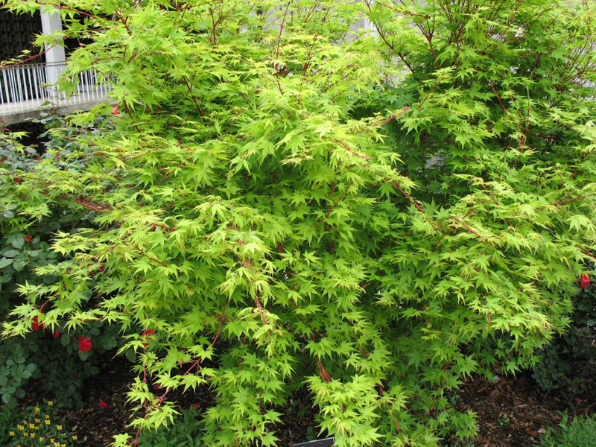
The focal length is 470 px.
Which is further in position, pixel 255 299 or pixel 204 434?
pixel 204 434

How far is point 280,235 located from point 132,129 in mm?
1403

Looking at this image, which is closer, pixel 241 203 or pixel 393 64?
pixel 241 203

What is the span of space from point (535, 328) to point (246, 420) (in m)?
1.88

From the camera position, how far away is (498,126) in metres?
3.44

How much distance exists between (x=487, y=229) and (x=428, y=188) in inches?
29.4

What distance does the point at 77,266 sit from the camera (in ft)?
10.0

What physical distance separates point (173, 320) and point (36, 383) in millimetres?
2715

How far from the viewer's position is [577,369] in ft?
16.4

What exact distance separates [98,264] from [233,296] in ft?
2.73

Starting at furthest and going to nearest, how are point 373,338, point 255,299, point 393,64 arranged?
point 393,64, point 373,338, point 255,299

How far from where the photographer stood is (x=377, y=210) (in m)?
3.35

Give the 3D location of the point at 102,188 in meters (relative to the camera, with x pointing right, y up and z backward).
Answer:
(-1.52, 0.28, -3.66)

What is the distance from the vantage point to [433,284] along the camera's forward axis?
3.12 m

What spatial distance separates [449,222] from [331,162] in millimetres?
922

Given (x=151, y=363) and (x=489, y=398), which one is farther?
(x=489, y=398)

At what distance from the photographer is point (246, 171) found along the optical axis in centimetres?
306

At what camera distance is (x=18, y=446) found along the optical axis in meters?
3.95

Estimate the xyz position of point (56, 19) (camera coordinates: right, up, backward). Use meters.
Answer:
(-6.43, 5.42, -12.48)

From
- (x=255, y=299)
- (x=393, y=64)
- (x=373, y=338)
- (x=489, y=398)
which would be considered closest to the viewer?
(x=255, y=299)

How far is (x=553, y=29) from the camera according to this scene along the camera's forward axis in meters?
3.54

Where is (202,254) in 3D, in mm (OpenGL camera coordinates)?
(-525, -170, -2576)

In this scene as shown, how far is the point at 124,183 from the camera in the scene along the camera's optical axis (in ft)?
10.9
